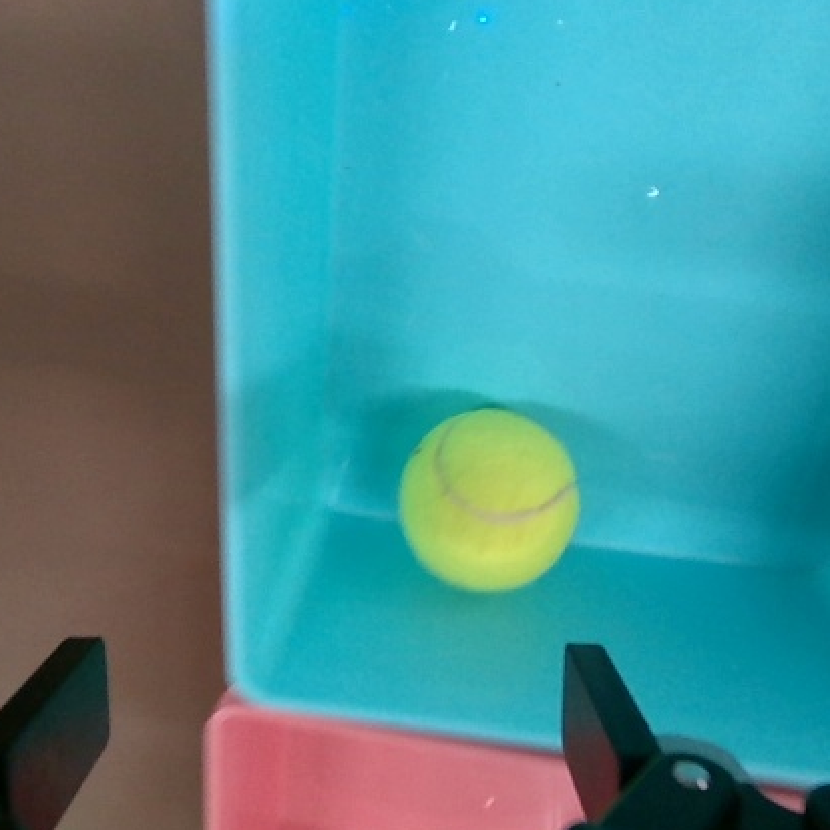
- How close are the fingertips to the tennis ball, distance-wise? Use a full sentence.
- The separation between the fingertips and the tennis ball measures 13.2 cm.
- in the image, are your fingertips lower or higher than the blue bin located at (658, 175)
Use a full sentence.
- The fingertips are lower in the image.
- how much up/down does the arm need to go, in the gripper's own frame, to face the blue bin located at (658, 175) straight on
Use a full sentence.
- The tool-frame vertical offset from the gripper line to the blue bin comes out to 11.5 cm up.
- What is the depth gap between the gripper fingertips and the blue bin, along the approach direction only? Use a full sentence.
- The along-axis distance from the fingertips to the blue bin works out to 10.2 cm.
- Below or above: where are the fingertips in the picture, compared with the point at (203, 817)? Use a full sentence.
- In the picture, the fingertips are above the point at (203, 817).
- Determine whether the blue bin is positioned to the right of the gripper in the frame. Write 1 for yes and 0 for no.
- 1
